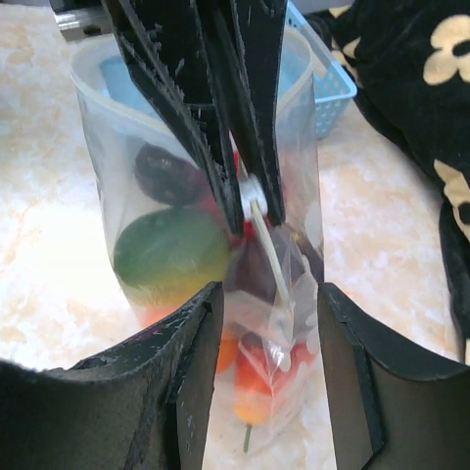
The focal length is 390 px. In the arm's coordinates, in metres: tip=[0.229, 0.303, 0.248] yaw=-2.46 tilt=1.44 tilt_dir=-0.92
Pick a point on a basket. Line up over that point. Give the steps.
Basket: pixel (334, 87)
Where the gripper would land: (201, 397)
Error right in the picture ≈ 0.119 m
Error up in the picture ≈ 0.366 m
Picture right, in the arm's axes = (cos(yaw), sin(yaw)) = (cos(-2.46), sin(-2.46)) = (-0.777, -0.630)
Picture up, in the arm's axes = (-sin(yaw), cos(yaw)) = (0.630, -0.777)
Move = error right × picture right + error up × picture up = 0.119 × (-0.777, -0.630) + 0.366 × (0.630, -0.777) = (0.138, -0.359) m
Goal = tip + move = (0.229, 0.303) + (0.138, -0.359) = (0.367, -0.056) m
Length of the move = √(0.138² + (-0.359)²) = 0.385 m
Lined up before moving (within 0.02 m)? 0.385 ≥ 0.02, so no
